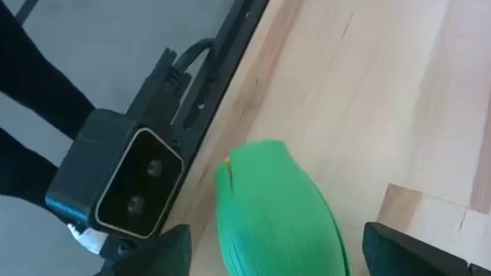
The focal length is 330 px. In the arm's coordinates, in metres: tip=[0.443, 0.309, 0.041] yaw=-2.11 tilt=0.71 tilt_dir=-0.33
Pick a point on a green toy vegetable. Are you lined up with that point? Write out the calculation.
Green toy vegetable: pixel (283, 252)
Going straight down, the gripper lands at: (279, 237)
Offset right in the picture ≈ 0.001 m
Offset up in the picture ≈ -0.005 m
Picture right, in the arm's axes = (cos(yaw), sin(yaw)) = (cos(-2.11), sin(-2.11)) = (-0.513, -0.858)
Picture up, in the arm's axes = (-sin(yaw), cos(yaw)) = (0.858, -0.513)
Move = offset right · picture right + offset up · picture up = 0.001 · (-0.513, -0.858) + (-0.005) · (0.858, -0.513) = (-0.005, 0.002) m
Target = tip + move = (0.443, 0.309) + (-0.005, 0.002) = (0.438, 0.311) m
Distance to move = √((-0.005)² + 0.002²) = 0.005 m
Lined up (within 0.02 m)? 0.005 < 0.02, so yes
